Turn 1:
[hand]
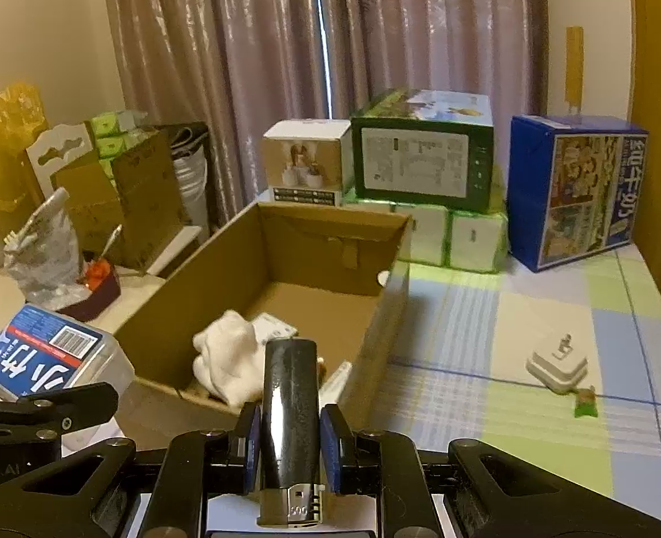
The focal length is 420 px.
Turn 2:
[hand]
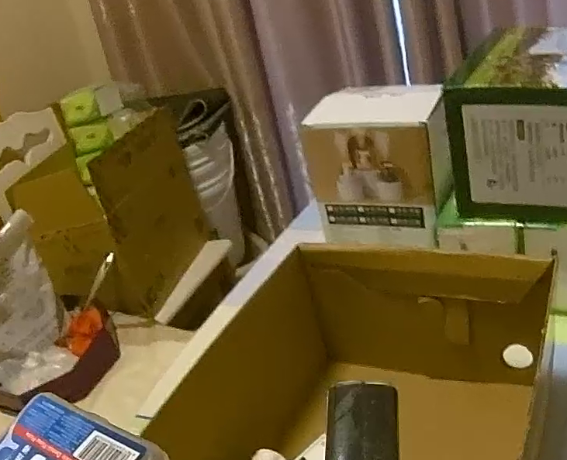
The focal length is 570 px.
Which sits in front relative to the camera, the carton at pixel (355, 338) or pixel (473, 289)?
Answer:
Pixel (473, 289).
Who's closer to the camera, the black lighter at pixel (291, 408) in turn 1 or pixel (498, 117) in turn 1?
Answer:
The black lighter at pixel (291, 408) in turn 1.
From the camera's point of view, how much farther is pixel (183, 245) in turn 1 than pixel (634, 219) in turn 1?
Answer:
84.6 cm.
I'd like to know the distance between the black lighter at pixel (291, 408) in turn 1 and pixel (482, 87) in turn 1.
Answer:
160.3 cm.
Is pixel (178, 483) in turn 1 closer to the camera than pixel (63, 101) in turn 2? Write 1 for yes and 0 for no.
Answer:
1
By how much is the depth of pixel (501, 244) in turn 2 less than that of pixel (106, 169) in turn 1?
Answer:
65.2 cm.
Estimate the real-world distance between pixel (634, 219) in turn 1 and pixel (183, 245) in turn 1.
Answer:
140.0 cm.
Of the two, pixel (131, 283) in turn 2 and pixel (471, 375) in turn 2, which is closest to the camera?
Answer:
Pixel (471, 375) in turn 2.
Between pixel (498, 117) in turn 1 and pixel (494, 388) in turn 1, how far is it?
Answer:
132.9 cm.
